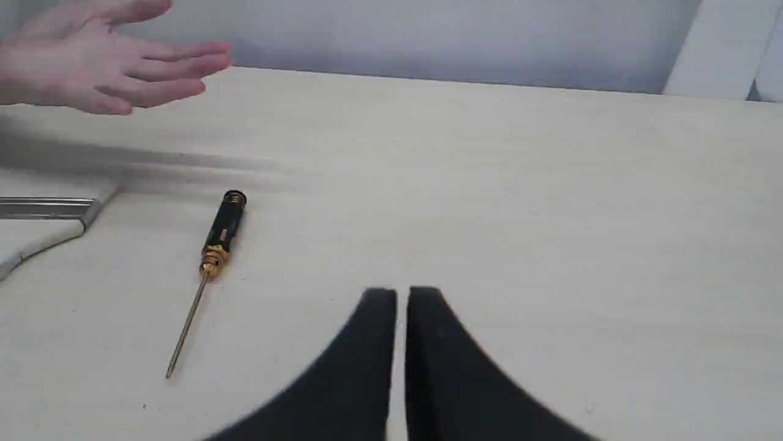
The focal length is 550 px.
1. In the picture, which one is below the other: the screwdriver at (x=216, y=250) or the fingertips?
The fingertips appear below the screwdriver at (x=216, y=250) in the picture.
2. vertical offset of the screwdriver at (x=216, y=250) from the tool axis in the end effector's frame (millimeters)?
It's 93mm down in the gripper's frame.
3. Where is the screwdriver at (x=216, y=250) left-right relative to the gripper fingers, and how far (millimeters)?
Just about 122mm to the left.
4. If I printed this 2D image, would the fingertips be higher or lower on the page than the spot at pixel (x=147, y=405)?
In the 2D image, the fingertips appear higher than the spot at pixel (x=147, y=405).
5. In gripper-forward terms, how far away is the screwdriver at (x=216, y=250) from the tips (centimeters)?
That'd be 23cm.
